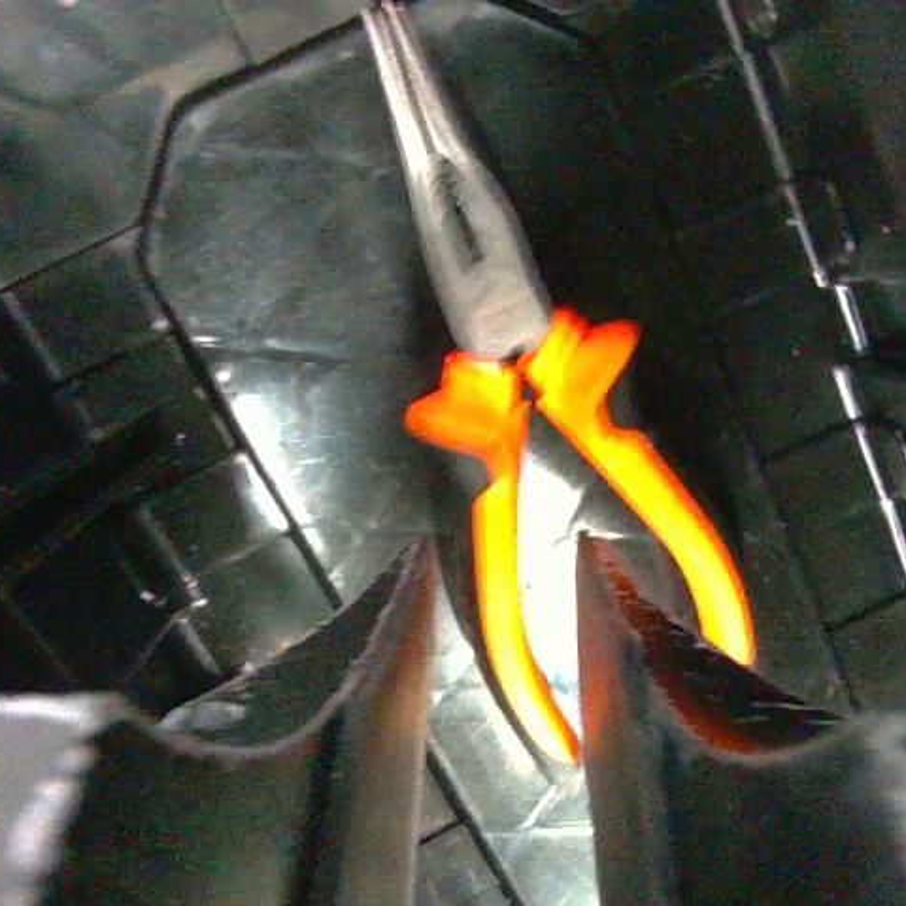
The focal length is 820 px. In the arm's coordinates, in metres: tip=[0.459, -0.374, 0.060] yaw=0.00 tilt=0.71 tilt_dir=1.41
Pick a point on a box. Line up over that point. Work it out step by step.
Box: at (268, 248)
Where the gripper would land: (487, 519)
Error right in the image: about -0.044 m
Error up in the image: about 0.057 m
Image right, in the arm's axes = (cos(yaw), sin(yaw)) = (cos(0.00), sin(0.00)) = (1.000, 0.000)
Image up, in the arm's axes = (-sin(yaw), cos(yaw)) = (0.000, 1.000)
Move = error right * image right + error up * image up = -0.044 * (1.000, 0.000) + 0.057 * (0.000, 1.000) = (-0.044, 0.057) m
Goal = tip + move = (0.459, -0.374) + (-0.044, 0.057) = (0.415, -0.317) m
Length of the move = sqrt((-0.044)^2 + 0.057^2) = 0.072 m
Lined up before moving (within 0.02 m)? 0.072 >= 0.02, so no
